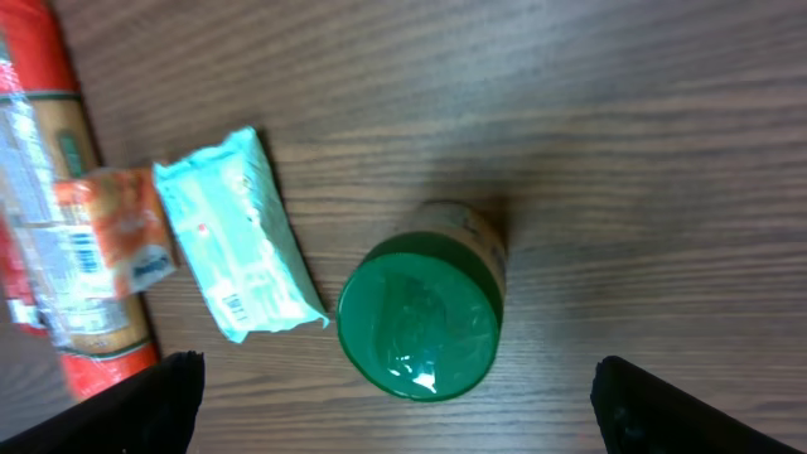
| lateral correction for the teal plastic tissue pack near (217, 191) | left |
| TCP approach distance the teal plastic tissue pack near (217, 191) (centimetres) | 14.9 |
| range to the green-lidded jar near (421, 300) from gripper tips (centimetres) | 6.1 |
